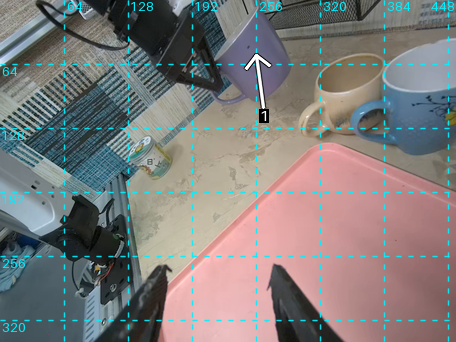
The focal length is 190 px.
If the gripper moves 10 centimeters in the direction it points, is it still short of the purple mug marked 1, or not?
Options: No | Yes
Yes
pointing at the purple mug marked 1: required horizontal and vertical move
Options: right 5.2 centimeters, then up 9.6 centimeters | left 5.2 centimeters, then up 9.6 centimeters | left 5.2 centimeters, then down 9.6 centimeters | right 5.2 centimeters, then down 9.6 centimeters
right 5.2 centimeters, then up 9.6 centimeters
